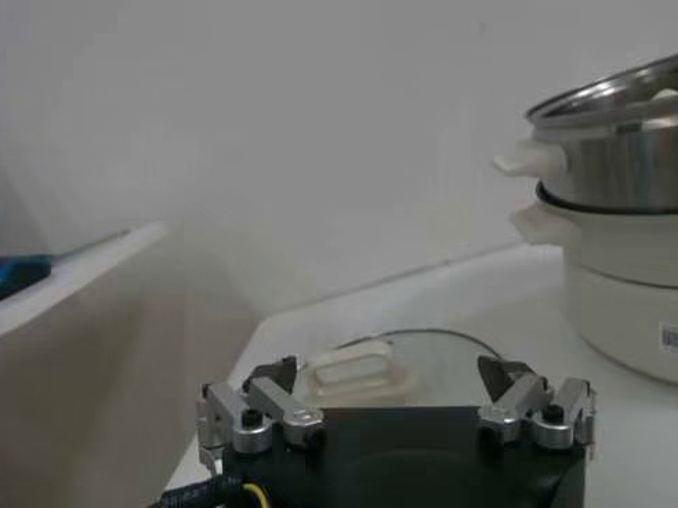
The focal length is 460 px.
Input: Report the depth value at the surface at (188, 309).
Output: 79.6 centimetres
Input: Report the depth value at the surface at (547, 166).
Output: 33.8 centimetres
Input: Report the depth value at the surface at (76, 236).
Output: 77.3 centimetres
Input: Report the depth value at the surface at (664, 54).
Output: 59.5 centimetres
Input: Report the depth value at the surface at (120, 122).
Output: 70.8 centimetres
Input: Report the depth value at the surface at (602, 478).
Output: 28.5 centimetres
